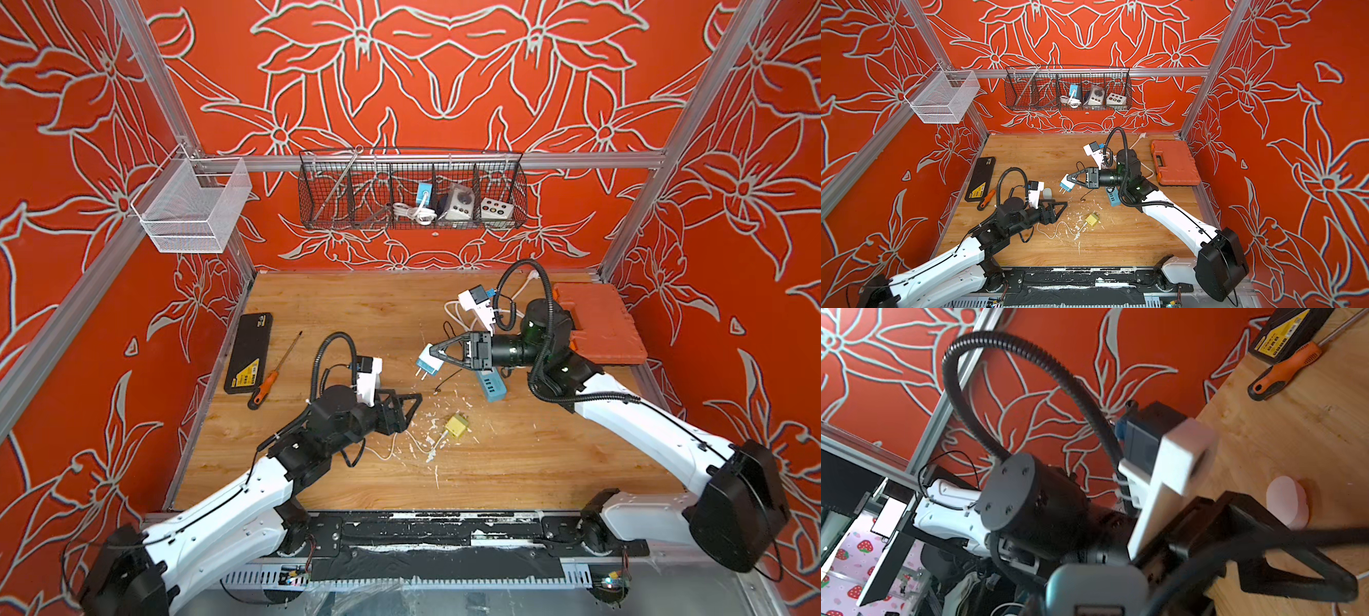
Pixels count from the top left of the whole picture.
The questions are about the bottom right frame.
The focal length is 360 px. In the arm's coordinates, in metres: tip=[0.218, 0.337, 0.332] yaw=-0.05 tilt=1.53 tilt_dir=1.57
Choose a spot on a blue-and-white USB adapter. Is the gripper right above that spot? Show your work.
Blue-and-white USB adapter: pixel (1085, 592)
Spot straight below the gripper: (1101, 613)
Gap right in the picture ≈ 0.005 m (as if seen from straight overhead; perspective puts the point's pixel left of the landing spot)
Gap up in the picture ≈ -0.001 m
Picture right, in the arm's axes = (cos(yaw), sin(yaw)) = (cos(-0.05), sin(-0.05)) = (0.999, -0.050)
Picture up, in the arm's axes = (-sin(yaw), cos(yaw)) = (0.050, 0.999)
Move = gap right × picture right + gap up × picture up = 0.005 × (0.999, -0.050) + (-0.001) × (0.050, 0.999) = (0.005, -0.001) m
New position = tip + move = (0.218, 0.337) + (0.005, -0.001) = (0.223, 0.336) m
Distance to move = √(0.005² + (-0.001)²) = 0.005 m
Lined up (within 0.02 m)? 0.005 < 0.02, so yes
